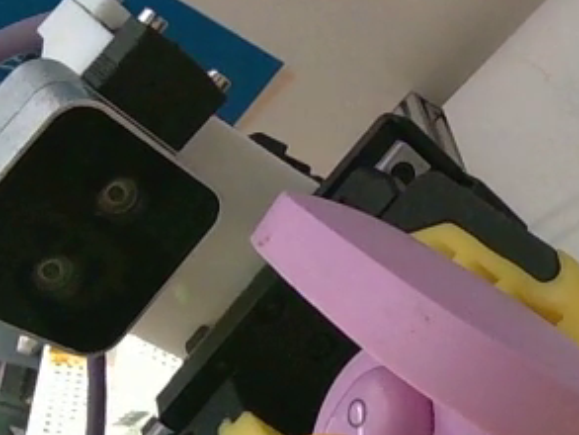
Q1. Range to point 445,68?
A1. The distance between the lens and point 445,68 is 0.760 meters.

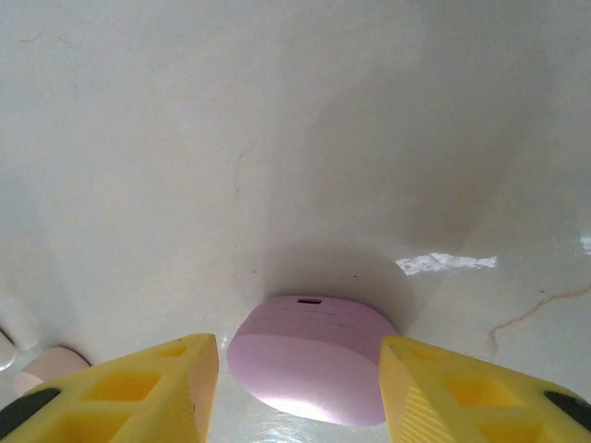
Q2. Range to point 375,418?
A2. The distance between the lens and point 375,418 is 0.113 meters.

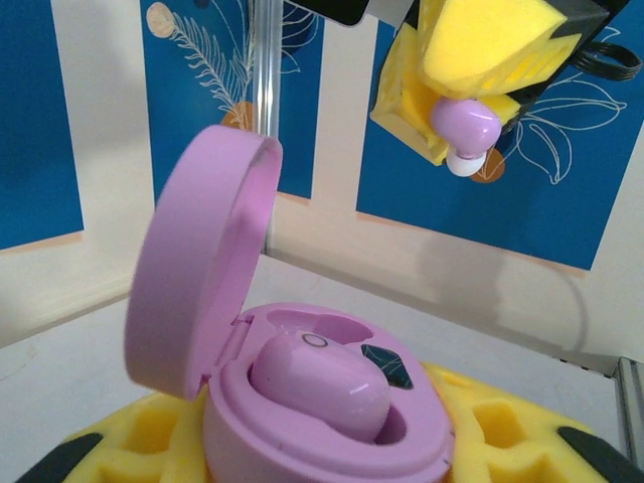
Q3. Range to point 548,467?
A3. The distance between the lens and point 548,467 is 0.065 meters.

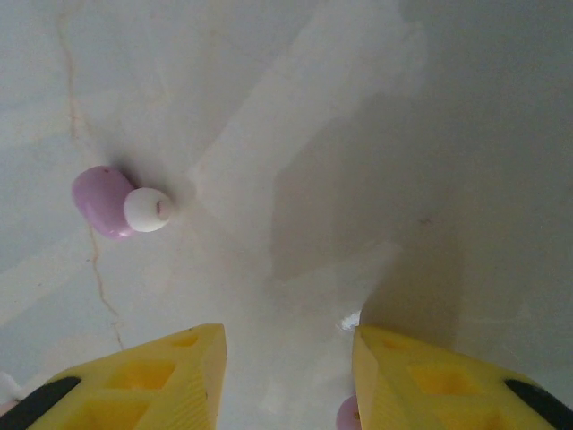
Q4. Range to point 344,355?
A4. The distance between the lens and point 344,355 is 0.101 meters.

